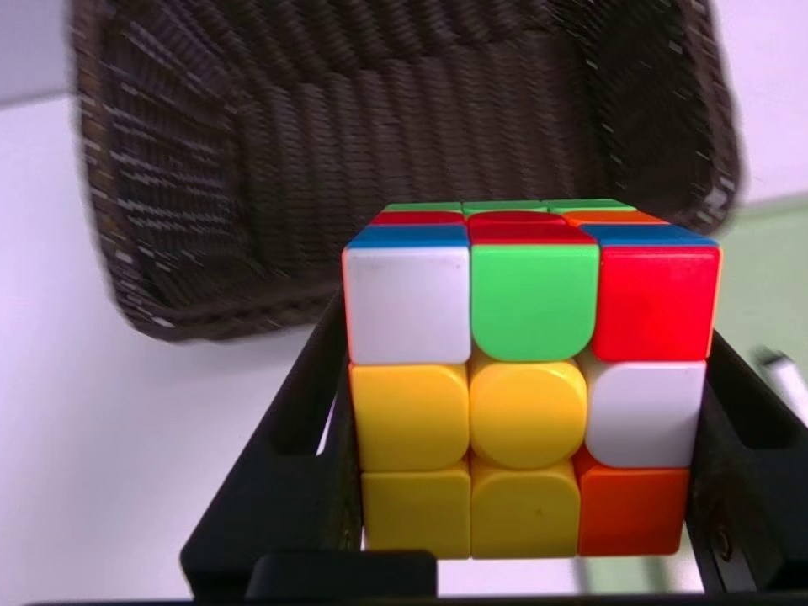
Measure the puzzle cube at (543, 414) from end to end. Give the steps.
Real size ≈ 2.0 cm
Edges: (471, 416), (586, 414)
Size in pixels = √((586 - 471)² + (416 - 414)²) = 115 px
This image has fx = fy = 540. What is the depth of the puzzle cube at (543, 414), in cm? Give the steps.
Depth = focal length × real size / size in pixels = 540 × 2.0 / 115 = 9.4 cm
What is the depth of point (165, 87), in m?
0.295
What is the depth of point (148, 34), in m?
0.283
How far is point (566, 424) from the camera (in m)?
0.094
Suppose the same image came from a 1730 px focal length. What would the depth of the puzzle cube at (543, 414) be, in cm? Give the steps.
Depth = focal length × real size / size in pixels = 1730 × 2.0 / 115 = 30.1 cm
